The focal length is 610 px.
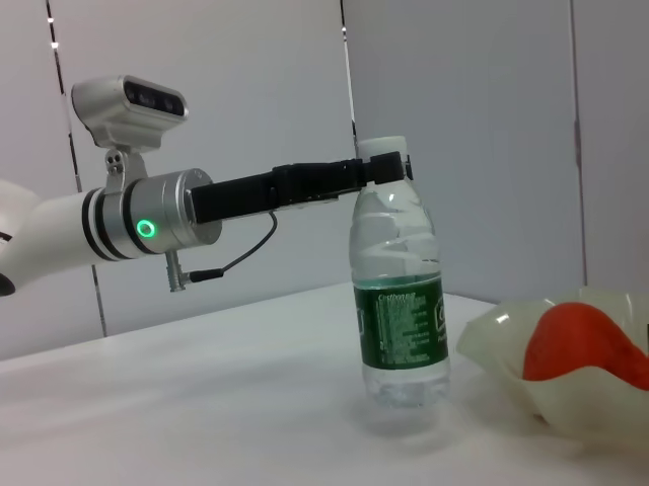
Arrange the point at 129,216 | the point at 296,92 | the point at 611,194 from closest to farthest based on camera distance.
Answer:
1. the point at 129,216
2. the point at 611,194
3. the point at 296,92

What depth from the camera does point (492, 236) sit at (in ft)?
2.430

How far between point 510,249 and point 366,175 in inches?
14.44

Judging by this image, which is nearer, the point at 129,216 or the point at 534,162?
the point at 129,216

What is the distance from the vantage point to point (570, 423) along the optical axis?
395mm

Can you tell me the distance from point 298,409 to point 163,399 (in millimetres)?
138

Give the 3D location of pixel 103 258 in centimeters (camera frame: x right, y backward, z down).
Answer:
(-17.2, -46.7, 1.0)

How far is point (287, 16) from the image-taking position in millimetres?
891

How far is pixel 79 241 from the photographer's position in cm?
45.9

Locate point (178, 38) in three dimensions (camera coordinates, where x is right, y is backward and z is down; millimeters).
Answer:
(-204, -831, -277)

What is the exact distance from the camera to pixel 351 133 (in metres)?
0.955

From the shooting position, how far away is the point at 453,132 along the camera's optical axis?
76.4cm

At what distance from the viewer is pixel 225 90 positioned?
86.5 cm

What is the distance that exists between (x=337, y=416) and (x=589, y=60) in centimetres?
40.4

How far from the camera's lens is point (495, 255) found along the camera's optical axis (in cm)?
74.4

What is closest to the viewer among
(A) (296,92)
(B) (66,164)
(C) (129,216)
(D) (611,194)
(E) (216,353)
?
(C) (129,216)

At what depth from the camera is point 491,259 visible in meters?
0.750

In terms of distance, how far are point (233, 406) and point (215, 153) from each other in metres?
0.441

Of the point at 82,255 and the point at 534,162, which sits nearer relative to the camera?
the point at 82,255

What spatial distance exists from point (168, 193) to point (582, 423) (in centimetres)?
31.3

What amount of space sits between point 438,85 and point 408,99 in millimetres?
65

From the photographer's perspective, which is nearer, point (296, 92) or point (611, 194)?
point (611, 194)

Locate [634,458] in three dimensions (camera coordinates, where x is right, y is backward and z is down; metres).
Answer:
(0.183, -0.375, 0.129)
